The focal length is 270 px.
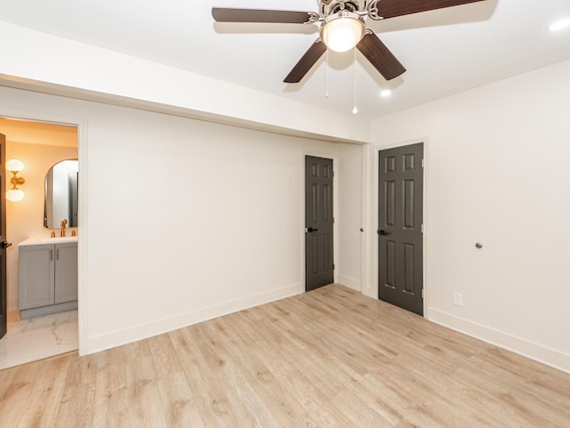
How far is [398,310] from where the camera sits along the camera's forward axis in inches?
133

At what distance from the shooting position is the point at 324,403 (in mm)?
1910

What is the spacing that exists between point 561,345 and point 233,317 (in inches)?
127

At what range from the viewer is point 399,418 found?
1.75m

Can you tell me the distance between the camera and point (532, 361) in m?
2.29

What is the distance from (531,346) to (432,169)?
1963mm

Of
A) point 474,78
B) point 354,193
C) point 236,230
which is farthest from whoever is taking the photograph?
point 354,193

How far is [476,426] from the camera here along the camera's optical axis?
1.66m

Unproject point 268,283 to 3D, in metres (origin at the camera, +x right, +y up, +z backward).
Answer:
(-0.21, -0.98, -3.78)

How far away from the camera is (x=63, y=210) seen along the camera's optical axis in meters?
4.05

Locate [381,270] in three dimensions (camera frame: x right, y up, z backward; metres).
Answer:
(1.37, -0.80, -3.71)

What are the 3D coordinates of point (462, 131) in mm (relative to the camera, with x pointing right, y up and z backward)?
(1937, 892, -2802)

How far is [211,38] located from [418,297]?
3.43 meters

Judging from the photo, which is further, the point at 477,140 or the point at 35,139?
the point at 35,139

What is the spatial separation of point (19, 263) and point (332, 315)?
3901 millimetres

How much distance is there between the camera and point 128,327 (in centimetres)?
282

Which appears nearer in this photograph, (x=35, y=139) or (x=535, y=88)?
(x=535, y=88)

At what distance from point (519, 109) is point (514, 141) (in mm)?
295

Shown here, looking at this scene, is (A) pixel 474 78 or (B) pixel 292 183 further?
(B) pixel 292 183

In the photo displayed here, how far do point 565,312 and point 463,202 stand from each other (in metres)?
1.25

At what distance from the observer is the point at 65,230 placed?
4037 mm

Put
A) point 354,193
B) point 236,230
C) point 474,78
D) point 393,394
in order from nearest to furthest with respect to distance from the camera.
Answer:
point 393,394
point 474,78
point 236,230
point 354,193

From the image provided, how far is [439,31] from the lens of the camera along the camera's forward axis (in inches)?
71.6
